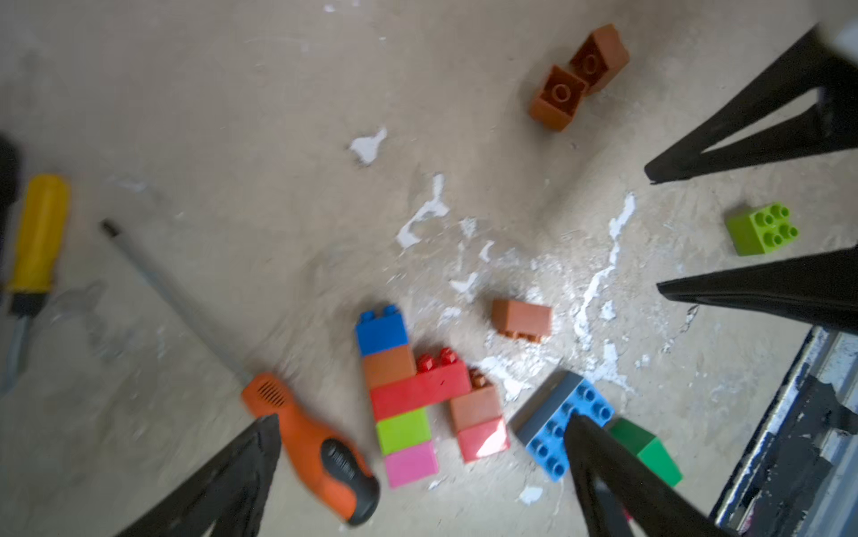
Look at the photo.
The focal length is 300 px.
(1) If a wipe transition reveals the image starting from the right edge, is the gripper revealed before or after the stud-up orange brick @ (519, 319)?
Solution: after
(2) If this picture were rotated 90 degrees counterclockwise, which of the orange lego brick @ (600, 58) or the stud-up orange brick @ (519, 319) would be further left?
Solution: the orange lego brick
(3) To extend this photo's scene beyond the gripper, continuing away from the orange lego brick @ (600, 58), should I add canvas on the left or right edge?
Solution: left
